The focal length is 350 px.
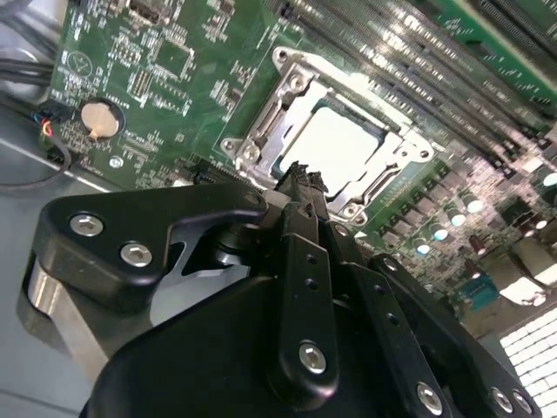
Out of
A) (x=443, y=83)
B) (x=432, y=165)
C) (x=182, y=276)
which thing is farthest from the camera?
(x=432, y=165)

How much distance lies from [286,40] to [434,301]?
130 mm

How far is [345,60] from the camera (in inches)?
6.48

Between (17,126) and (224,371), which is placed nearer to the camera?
(224,371)

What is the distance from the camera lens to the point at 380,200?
0.21 metres

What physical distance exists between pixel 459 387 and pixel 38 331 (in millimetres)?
101

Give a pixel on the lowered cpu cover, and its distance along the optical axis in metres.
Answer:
(262,131), 0.182 metres

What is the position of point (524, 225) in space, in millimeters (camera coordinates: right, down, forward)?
(150, 11, 207)

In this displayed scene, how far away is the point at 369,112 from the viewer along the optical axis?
0.584 ft

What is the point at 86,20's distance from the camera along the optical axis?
0.531ft

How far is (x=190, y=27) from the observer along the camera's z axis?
16.1 centimetres

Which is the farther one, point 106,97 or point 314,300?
point 106,97

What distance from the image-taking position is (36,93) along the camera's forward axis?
200 millimetres

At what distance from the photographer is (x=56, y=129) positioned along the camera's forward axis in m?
0.19

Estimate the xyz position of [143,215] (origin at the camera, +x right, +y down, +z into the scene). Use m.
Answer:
(-0.031, 0.002, 0.081)

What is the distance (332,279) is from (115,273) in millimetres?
63

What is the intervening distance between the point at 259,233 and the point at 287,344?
5.1 centimetres

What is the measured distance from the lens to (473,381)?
81mm
